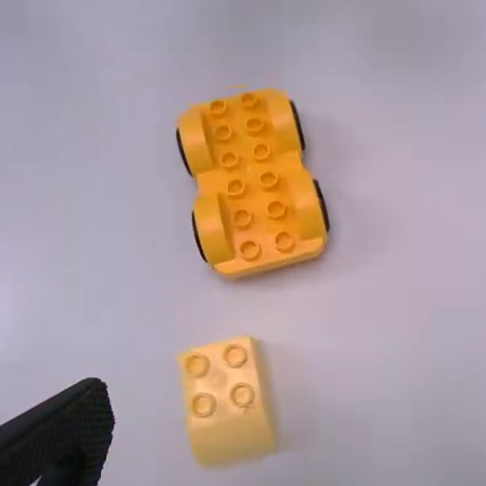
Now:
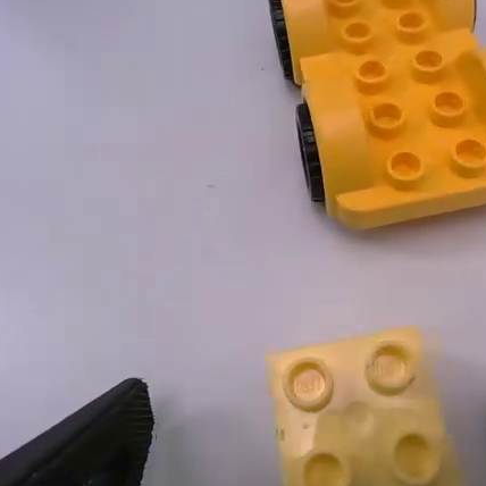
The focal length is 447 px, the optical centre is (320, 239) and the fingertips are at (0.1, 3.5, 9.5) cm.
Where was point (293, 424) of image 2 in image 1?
[189, 383]
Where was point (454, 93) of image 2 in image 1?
[279, 201]
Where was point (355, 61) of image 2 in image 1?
[227, 178]
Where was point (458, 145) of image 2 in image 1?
[276, 236]
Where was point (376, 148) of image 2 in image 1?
[235, 235]
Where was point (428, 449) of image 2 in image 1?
[248, 390]
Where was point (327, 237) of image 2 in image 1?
[214, 282]
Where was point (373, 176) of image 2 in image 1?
[233, 253]
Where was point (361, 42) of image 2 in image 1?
[230, 166]
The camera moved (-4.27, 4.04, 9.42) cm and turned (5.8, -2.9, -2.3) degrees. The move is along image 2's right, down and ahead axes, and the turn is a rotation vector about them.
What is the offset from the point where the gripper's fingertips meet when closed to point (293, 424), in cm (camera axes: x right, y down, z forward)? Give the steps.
Same point in image 1: (189, 383)
Lens distortion: small
Without the rotation = (189, 383) rotated by (-5.8, 2.9, 2.3) degrees = (202, 427)
Shift in x = 202 - 293 = -91 px
Pixels from centre = 202 - 320 = -118 px
Depth = (focal length * move right - pixels from centre * move ahead) / shift = (447 * (-4.27) - (-118) * 9.42) / (-91) = (-1908.69 - (-1111.56)) / (-91) = -797.13 / (-91) = 8.8 cm
Right of the camera = (x - centre x) * depth / focal length = (293 - 320) * 8.8 / 447 = -0.5 cm
Down from the camera = (y - centre y) * depth / focal length = (424 - 239) * 8.8 / 447 = 3.6 cm
From the fingertips = (right, down, depth) - fingertips = (-0.5, 3.6, 8.8) - (0.1, 3.5, 9.5) = (-0.6, 0.1, -0.7) cm
If I closed now, would that point be between the fingertips? yes
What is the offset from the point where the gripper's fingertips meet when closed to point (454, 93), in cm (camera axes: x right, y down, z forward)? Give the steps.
Same point in image 1: (279, 201)
Lens distortion: small
Without the rotation = (279, 201) rotated by (-5.8, 2.9, 2.3) degrees = (302, 245)
Shift in x = 302 - 454 = -152 px
Pixels from centre = 302 - 320 = -18 px
Depth = (focal length * move right - pixels from centre * move ahead) / shift = (447 * (-4.27) - (-18) * 9.42) / (-152) = (-1908.69 - (-169.56)) / (-152) = -1739.13 / (-152) = 11.4 cm
Right of the camera = (x - centre x) * depth / focal length = (454 - 320) * 11.4 / 447 = 3.4 cm
Down from the camera = (y - centre y) * depth / focal length = (93 - 239) * 11.4 / 447 = -3.7 cm
From the fingertips = (right, down, depth) - fingertips = (3.4, -3.7, 11.4) - (0.1, 3.5, 9.5) = (3.3, -7.2, 1.9) cm
If I closed now, would that point be between the fingertips? no
